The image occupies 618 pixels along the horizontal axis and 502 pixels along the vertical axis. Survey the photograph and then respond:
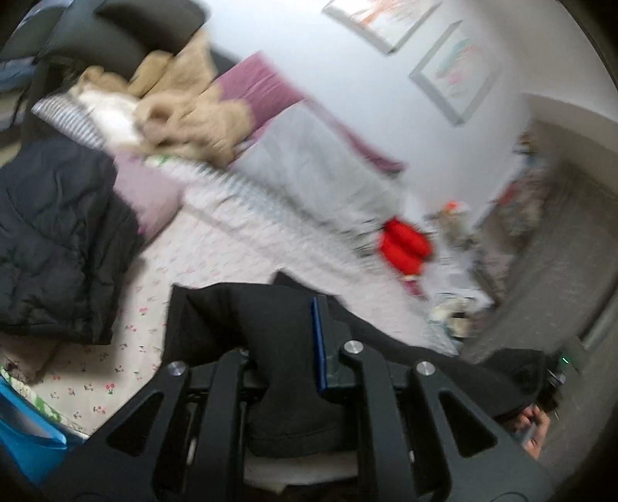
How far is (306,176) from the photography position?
93.1 cm

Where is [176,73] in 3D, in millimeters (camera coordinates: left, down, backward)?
(505, -707, -668)

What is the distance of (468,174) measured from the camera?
1.389m

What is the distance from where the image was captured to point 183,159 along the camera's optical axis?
680mm

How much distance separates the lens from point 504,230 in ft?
5.415

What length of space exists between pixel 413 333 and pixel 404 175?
100.1 cm

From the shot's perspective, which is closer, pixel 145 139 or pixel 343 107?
pixel 145 139

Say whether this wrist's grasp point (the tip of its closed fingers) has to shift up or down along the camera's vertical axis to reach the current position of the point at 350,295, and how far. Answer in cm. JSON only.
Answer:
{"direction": "down", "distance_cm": 12.3}

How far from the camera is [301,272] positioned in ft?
2.319

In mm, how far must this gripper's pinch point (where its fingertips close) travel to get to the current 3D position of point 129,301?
348

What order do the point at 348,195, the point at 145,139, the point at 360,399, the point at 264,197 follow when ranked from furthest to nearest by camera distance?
the point at 348,195
the point at 264,197
the point at 145,139
the point at 360,399

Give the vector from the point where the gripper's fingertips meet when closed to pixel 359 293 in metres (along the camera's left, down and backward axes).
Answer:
(-0.210, 0.127, -0.692)

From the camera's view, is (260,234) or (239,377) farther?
(260,234)

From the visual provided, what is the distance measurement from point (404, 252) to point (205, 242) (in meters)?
1.030

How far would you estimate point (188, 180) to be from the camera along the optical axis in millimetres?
626

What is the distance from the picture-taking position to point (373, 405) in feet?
0.177

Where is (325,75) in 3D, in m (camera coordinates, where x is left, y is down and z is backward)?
(-0.127, -0.901, -1.000)

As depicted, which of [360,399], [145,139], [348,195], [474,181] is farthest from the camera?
[474,181]

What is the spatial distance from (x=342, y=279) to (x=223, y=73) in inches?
41.85

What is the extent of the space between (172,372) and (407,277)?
1.292 metres

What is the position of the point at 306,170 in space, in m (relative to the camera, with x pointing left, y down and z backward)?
(-0.023, -0.318, -0.935)

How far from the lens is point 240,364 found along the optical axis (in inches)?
3.01

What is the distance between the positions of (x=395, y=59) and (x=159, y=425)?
5.121ft

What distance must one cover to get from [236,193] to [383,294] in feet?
2.274

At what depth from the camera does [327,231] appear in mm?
975

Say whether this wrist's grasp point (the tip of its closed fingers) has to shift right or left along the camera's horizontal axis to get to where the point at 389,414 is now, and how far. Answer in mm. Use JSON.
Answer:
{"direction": "right", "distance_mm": 25}

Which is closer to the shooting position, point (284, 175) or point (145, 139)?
point (145, 139)
